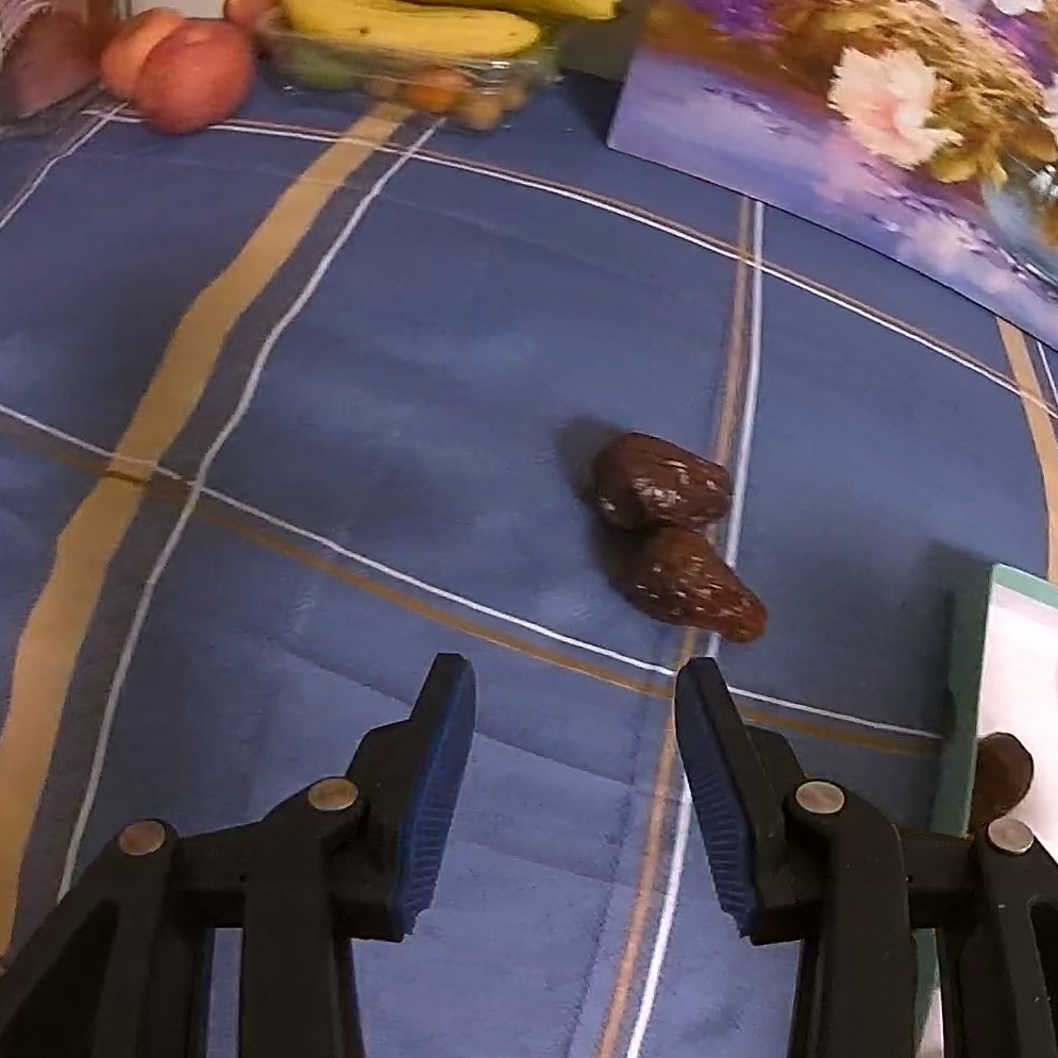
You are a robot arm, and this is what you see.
Suppose someone exchanges the positions of the flower painting and the brown wrinkled fruit located at [677, 578]; where would the flower painting sit relative to the brown wrinkled fruit located at [677, 578] in the photo, right or left?
Answer: left
If the image were mirrored left to right before planning, on which side, right or left, would the flower painting appear?
Answer: left
